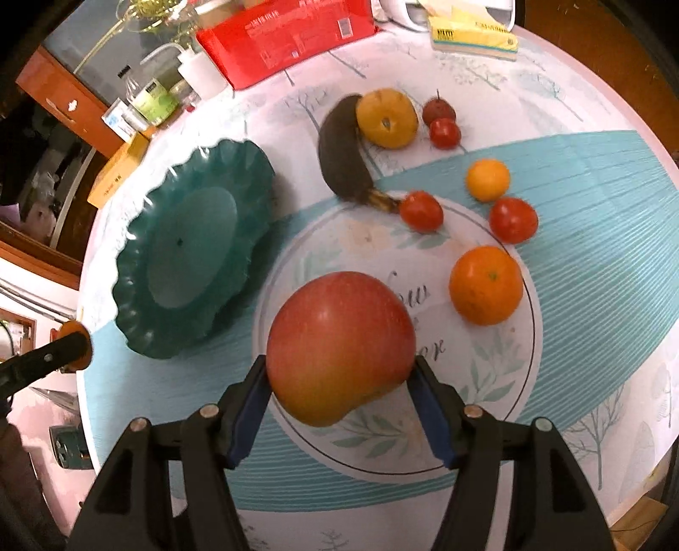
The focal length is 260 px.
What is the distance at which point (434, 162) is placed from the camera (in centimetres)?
18.6

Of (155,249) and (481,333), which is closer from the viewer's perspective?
(481,333)

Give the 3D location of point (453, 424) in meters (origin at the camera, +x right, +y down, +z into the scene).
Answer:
(0.034, 0.041, 0.066)

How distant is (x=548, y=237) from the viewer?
145mm

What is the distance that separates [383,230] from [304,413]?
5.36 inches

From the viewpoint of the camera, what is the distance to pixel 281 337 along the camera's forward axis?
0.09 m

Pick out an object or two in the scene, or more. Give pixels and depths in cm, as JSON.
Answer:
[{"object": "blackened banana", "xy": [344, 157], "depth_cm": 17.8}]

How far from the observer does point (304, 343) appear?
8.4cm

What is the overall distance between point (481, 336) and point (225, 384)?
0.19 metres

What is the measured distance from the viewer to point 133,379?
0.21m

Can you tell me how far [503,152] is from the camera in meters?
0.17

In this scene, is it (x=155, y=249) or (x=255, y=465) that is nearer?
(x=255, y=465)

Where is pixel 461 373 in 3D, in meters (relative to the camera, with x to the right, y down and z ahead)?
(0.075, 0.050, 0.142)

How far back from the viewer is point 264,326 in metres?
0.19

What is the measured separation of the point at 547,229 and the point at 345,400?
18.8 centimetres

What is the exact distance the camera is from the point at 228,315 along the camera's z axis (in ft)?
0.65

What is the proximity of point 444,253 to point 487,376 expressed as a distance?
3.40 inches

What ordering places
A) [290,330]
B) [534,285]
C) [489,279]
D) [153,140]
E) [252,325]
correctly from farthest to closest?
[153,140] → [252,325] → [534,285] → [489,279] → [290,330]
